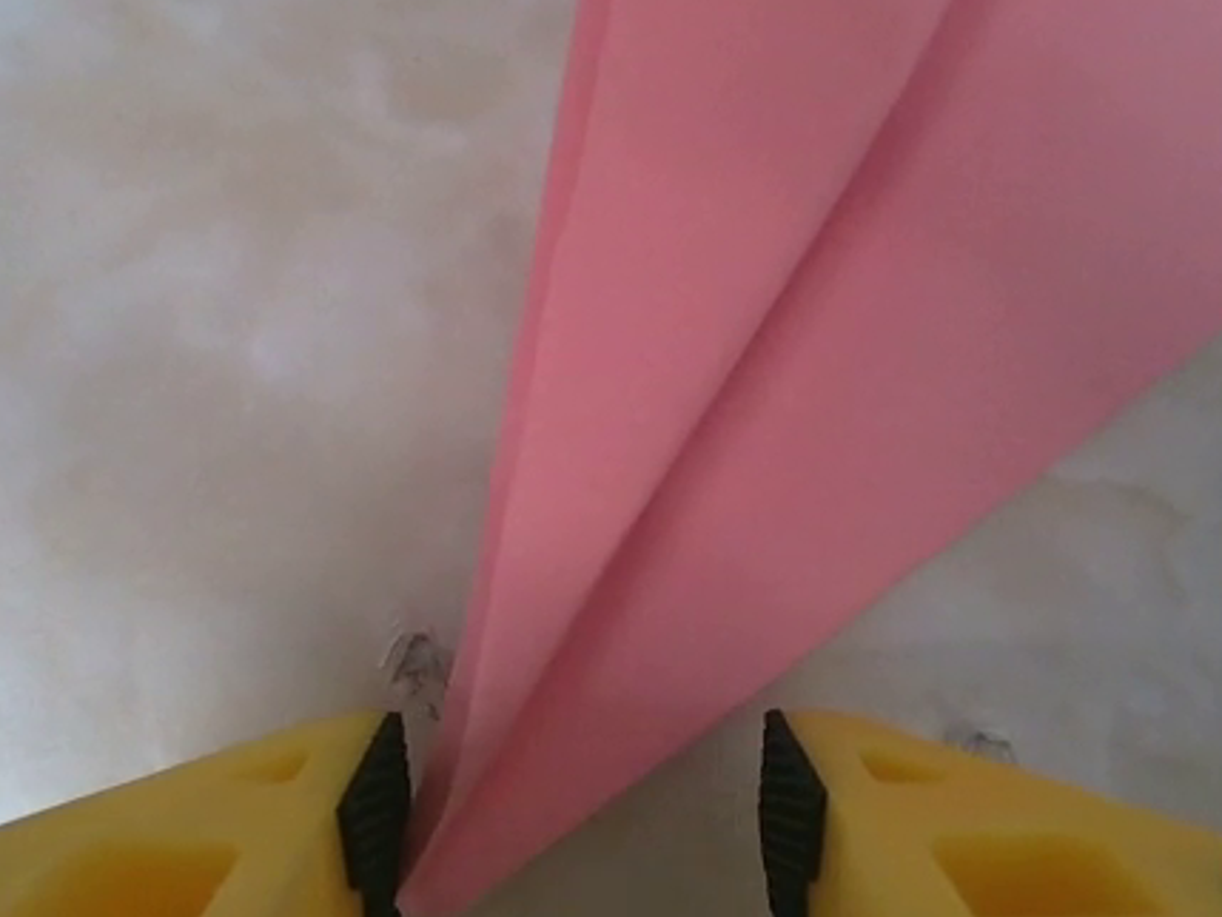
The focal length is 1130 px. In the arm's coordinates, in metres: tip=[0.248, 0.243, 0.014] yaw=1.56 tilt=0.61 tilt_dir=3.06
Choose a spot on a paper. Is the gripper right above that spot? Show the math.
Paper: at (1021, 44)
Where the gripper would land: (584, 750)
Gap right in the image ≈ 0.043 m
Gap up in the image ≈ 0.066 m
Image right, in the arm's axes = (cos(yaw), sin(yaw)) = (cos(1.56), sin(1.56)) = (0.011, 1.000)
Image up, in the arm's axes = (-sin(yaw), cos(yaw)) = (-1.000, 0.011)
Move = gap right × image right + gap up × image up = 0.043 × (0.011, 1.000) + 0.066 × (-1.000, 0.011) = (-0.066, 0.044) m
New position = tip + move = (0.248, 0.243) + (-0.066, 0.044) = (0.182, 0.287) m
Distance to move = √((-0.066)² + 0.044²) = 0.079 m
Lined up (within 0.02 m)? 0.079 ≥ 0.02, so no
